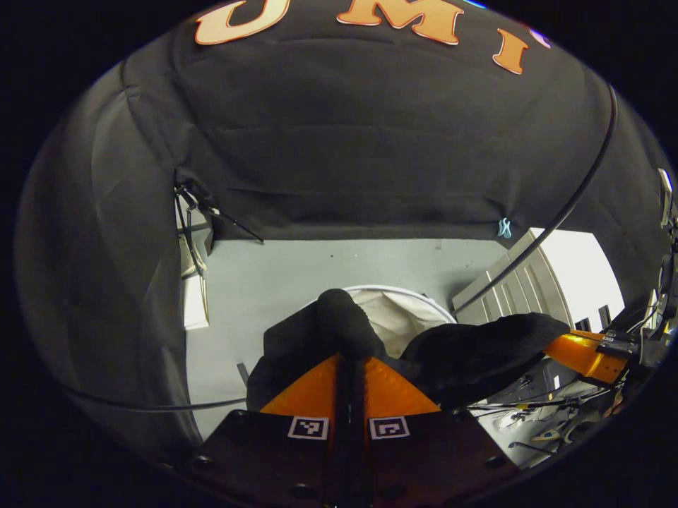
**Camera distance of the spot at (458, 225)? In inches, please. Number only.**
42.7

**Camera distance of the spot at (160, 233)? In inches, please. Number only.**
25.1

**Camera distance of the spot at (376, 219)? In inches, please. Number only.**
40.0

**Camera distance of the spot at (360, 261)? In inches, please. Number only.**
40.8

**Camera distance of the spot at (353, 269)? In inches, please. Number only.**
39.6

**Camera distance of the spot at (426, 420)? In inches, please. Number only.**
2.4

